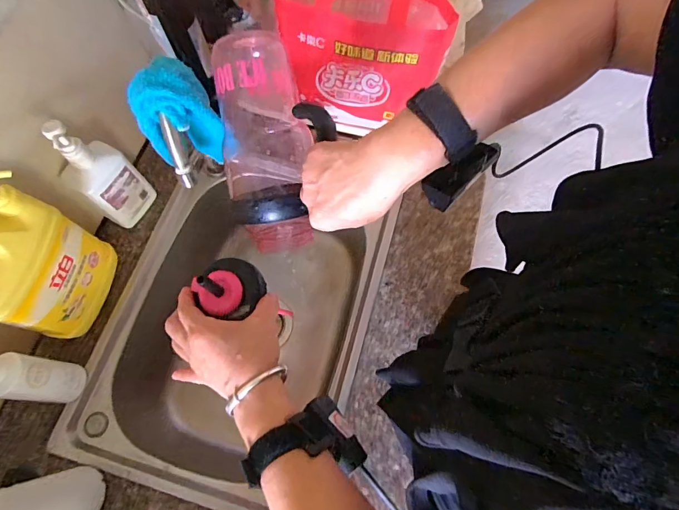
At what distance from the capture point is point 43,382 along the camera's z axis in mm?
488

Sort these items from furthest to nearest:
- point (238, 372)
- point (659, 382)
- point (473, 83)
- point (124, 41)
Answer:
point (124, 41)
point (238, 372)
point (473, 83)
point (659, 382)

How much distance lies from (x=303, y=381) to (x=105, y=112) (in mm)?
541

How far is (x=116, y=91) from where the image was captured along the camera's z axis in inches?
22.89

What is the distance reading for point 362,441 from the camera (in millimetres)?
532

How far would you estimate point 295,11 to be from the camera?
51.7 centimetres

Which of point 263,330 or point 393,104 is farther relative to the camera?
point 393,104

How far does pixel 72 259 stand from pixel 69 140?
14.8 centimetres

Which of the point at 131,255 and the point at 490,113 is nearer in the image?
the point at 490,113

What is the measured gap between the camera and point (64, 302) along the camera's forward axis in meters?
0.502

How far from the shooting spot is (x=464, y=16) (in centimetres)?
68.9

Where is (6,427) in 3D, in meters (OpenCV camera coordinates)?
(-0.443, 0.229, 0.519)

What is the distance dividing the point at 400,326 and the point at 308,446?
0.317m

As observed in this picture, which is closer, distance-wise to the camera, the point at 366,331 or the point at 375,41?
the point at 375,41

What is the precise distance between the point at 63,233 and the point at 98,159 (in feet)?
0.375

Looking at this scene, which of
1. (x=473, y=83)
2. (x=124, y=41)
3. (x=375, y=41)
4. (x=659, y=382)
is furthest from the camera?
(x=124, y=41)

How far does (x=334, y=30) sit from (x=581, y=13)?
32.9 centimetres

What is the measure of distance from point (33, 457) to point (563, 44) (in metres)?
0.743

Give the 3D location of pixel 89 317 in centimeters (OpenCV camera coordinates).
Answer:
(-35.3, 8.9, 55.3)

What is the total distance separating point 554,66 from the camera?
28.0cm

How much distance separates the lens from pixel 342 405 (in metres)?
0.540

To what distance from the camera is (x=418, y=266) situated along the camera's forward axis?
61.4cm

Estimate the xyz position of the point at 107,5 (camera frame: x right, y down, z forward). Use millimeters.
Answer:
(-312, -336, 526)
